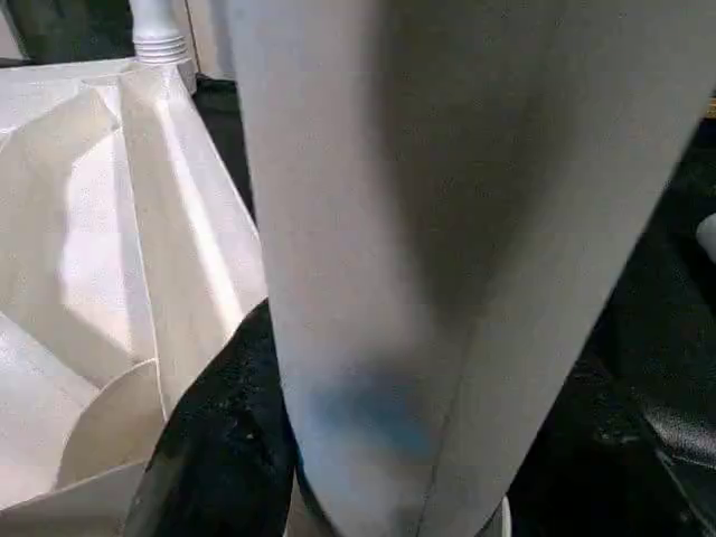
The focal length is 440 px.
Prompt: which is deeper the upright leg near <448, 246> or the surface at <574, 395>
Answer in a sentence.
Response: Depth comparison of the upright leg near <448, 246> and the surface at <574, 395>: the farther is the surface at <574, 395>.

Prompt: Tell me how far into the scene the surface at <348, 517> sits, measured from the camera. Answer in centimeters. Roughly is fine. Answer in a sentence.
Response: From where the picture was taken, the surface at <348, 517> is about 8cm away.

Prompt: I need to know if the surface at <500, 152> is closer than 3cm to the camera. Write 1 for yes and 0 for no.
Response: 0

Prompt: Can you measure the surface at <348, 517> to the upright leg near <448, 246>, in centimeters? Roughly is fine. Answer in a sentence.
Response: The upright leg near <448, 246> lies at a distance from the surface at <348, 517> of about 5cm.

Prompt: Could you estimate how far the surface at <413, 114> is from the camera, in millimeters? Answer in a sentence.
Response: In camera coordinates, the surface at <413, 114> has a depth of 41mm.

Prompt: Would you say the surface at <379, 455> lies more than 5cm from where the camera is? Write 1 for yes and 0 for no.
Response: 1

